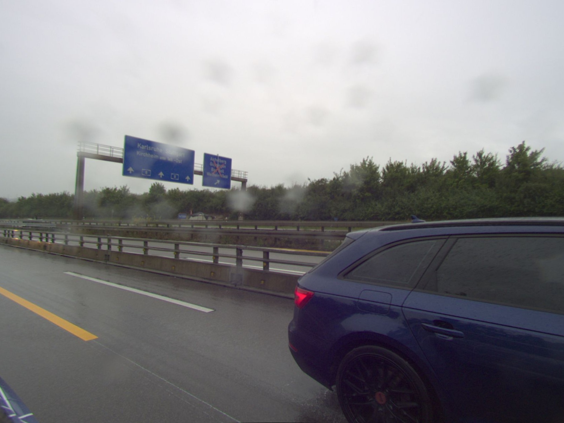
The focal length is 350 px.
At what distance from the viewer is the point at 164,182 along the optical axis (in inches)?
1611

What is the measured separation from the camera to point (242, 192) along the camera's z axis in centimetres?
6431

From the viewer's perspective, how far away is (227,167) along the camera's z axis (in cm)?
4868

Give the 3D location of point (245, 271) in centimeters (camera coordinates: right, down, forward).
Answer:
(-105, 169, 1012)

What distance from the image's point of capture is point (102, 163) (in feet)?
117

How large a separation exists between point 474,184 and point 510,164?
3535mm

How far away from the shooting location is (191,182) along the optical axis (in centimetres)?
4403

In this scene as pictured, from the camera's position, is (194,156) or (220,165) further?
(220,165)

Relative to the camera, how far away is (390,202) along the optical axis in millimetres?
38864

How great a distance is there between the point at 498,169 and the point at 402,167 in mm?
9413

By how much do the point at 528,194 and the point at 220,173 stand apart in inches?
1351

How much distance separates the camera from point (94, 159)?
1380 inches

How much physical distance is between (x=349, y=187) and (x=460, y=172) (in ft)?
43.7

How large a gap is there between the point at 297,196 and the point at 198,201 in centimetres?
2258

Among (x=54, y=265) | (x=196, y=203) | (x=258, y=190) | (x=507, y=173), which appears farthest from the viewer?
(x=196, y=203)

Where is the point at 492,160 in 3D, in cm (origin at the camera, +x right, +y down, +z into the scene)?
(2108, -498, 3559)

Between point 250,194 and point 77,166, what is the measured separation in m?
32.5

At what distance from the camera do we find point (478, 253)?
7.18 feet

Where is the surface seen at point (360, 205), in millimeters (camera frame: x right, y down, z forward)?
(9200, -691, 41749)

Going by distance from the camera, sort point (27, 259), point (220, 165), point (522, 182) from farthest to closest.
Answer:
point (220, 165) > point (522, 182) > point (27, 259)

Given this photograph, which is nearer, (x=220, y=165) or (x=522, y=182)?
(x=522, y=182)

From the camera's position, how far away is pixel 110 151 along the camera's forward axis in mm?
36365
